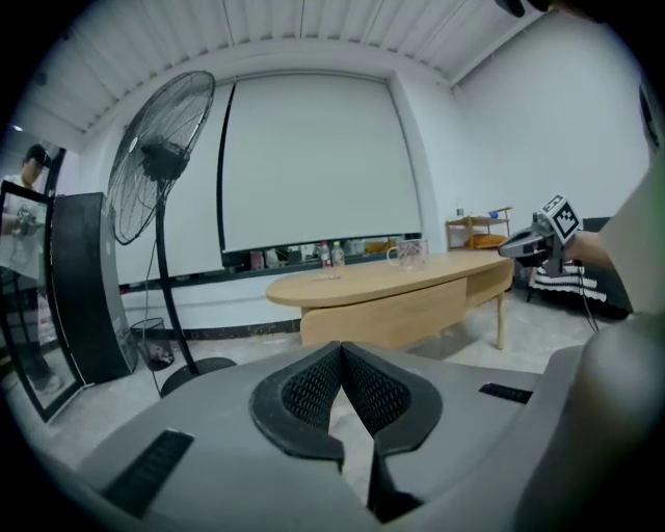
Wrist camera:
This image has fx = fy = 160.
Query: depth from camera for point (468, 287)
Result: Point (468, 287) is at a depth of 0.34 m.
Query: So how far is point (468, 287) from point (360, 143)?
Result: The estimated distance from point (360, 143) to point (468, 287) is 1.44 m.
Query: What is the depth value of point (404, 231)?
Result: The z-distance from the camera to point (404, 231) is 1.34 m.
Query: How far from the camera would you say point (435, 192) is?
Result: Point (435, 192) sits 1.16 m from the camera.
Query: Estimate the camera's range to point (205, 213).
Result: Along the camera's viewing axis, point (205, 213) is 0.99 m out.
